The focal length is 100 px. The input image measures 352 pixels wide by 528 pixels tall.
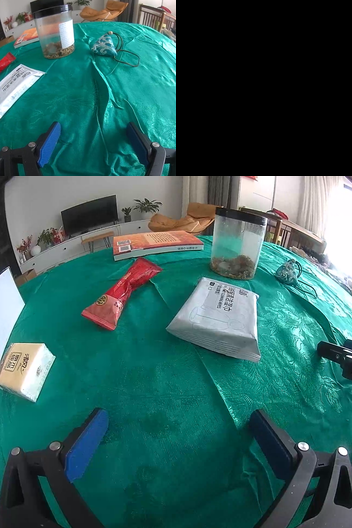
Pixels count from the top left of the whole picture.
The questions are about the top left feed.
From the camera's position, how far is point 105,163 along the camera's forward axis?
0.271ft

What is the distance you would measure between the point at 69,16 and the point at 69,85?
0.467 feet

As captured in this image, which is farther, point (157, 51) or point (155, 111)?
point (157, 51)

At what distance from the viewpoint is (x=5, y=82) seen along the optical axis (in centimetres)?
15.5

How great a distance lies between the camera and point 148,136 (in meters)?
0.096

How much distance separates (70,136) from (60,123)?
21mm

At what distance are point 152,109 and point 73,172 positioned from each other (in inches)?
5.02

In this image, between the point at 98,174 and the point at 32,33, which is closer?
the point at 98,174

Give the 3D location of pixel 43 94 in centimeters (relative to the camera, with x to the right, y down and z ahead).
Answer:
(-6.8, 1.0, 14.8)

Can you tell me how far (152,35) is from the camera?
1.153 ft

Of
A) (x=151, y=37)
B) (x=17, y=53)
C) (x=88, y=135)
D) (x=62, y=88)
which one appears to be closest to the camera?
(x=88, y=135)

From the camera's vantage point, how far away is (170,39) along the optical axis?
499 millimetres

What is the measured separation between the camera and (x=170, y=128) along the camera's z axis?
9.9 centimetres

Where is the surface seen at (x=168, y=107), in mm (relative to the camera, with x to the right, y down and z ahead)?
(123, 27, 121)

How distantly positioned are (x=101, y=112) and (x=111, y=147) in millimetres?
43

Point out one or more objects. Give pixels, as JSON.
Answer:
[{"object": "dark cord", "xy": [126, 51]}]

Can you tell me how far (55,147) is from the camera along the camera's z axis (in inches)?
3.81

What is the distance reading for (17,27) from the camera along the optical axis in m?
1.916
